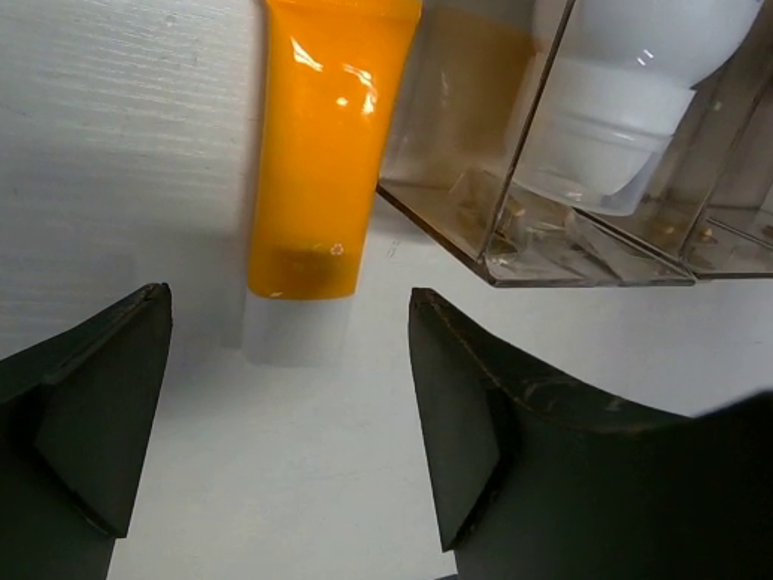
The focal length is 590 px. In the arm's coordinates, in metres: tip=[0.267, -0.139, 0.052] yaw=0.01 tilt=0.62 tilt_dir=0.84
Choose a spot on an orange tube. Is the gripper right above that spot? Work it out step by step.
Orange tube: at (340, 41)
Going straight down, the gripper lands at: (246, 251)
Gap right in the image ≈ 0.029 m
Gap up in the image ≈ 0.059 m
Image right, in the arm's axes = (cos(yaw), sin(yaw)) = (cos(0.01), sin(0.01)) = (1.000, 0.010)
Image up, in the arm's axes = (-sin(yaw), cos(yaw)) = (-0.010, 1.000)
Move = gap right × image right + gap up × image up = 0.029 × (1.000, 0.010) + 0.059 × (-0.010, 1.000) = (0.028, 0.059) m
Goal = tip + move = (0.267, -0.139) + (0.028, 0.059) = (0.295, -0.080) m
Length of the move = √(0.028² + 0.059²) = 0.065 m
Lined up (within 0.02 m)? 0.065 ≥ 0.02, so no
